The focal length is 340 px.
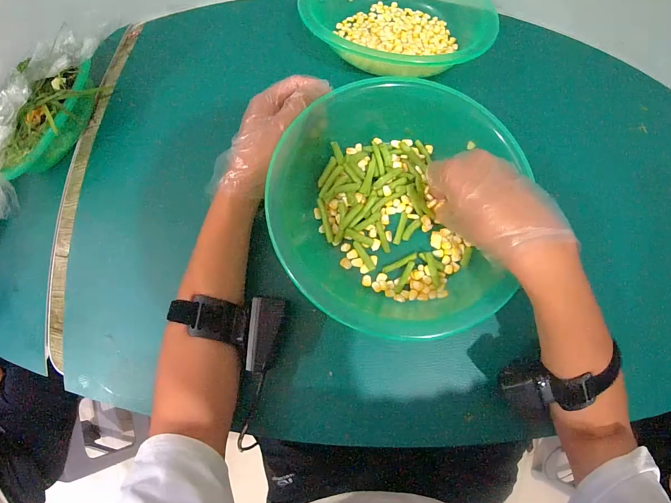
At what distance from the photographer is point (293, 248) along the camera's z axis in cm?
28.8

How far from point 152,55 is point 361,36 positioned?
0.32m

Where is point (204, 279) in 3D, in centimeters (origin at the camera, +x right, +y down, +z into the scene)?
(-11.6, 2.3, 28.5)

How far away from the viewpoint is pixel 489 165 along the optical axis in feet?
0.78

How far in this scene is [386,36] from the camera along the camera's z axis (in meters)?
0.38

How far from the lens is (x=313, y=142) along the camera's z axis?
1.076ft

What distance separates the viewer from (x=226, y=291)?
28.9 centimetres

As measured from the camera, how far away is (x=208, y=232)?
28.9cm

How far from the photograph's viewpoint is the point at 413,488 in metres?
0.39

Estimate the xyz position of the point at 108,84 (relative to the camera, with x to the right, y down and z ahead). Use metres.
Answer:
(-0.368, -0.282, 0.415)

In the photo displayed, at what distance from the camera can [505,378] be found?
1.042 feet

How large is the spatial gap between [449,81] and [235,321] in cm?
35.4

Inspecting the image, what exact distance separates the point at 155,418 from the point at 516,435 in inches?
16.45

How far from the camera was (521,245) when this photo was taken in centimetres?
20.4

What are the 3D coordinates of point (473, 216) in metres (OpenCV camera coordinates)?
(0.099, -0.027, 0.230)
